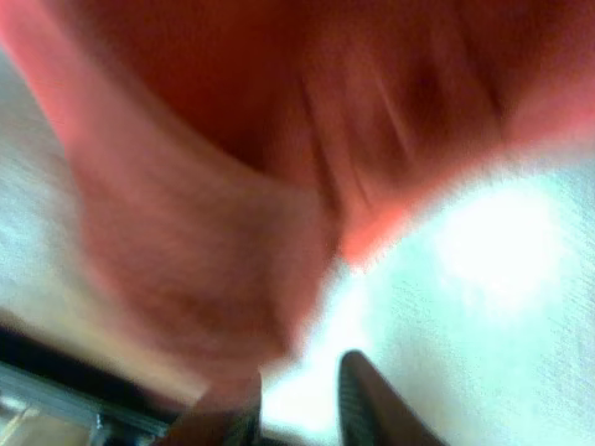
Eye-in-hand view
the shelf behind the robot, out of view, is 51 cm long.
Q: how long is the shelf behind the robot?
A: 51 cm long
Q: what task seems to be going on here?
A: handling or folding cloth
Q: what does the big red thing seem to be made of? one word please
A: fabric
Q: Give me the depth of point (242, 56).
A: 11.3 cm.
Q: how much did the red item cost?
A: i can't tell its price from a photo.
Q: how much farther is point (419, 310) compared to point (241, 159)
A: 3.2 cm.
